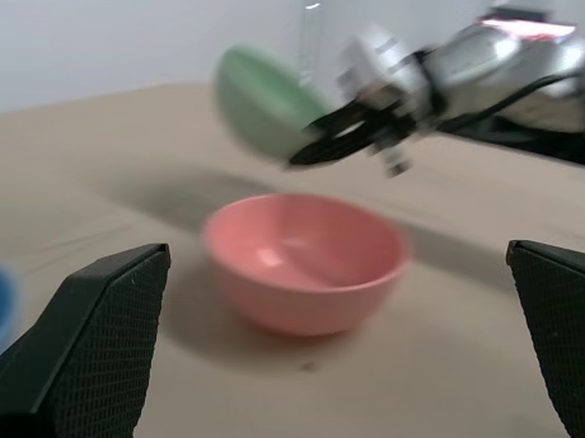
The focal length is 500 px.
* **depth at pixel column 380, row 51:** 36.8 cm
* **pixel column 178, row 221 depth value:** 43.7 cm
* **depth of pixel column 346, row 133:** 39.6 cm
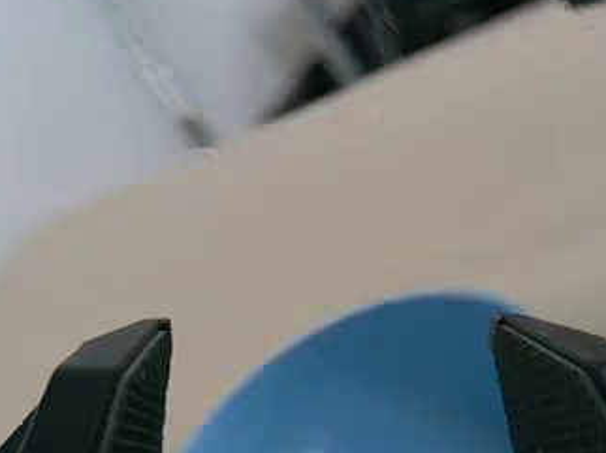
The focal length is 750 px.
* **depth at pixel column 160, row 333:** 9.2 cm
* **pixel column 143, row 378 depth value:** 8.1 cm
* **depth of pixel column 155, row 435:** 8.3 cm
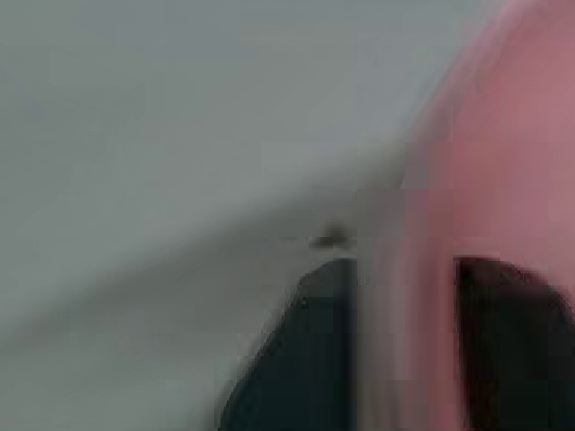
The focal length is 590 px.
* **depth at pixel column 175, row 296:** 13.6 cm
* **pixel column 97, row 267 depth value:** 14.0 cm
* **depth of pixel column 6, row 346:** 13.0 cm
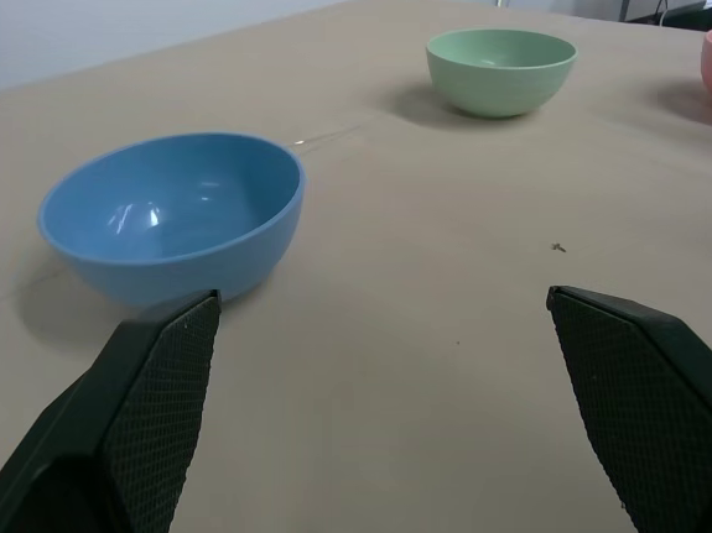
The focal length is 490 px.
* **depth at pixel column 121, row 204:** 29.2 cm
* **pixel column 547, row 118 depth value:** 43.8 cm
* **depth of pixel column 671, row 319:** 7.6 cm
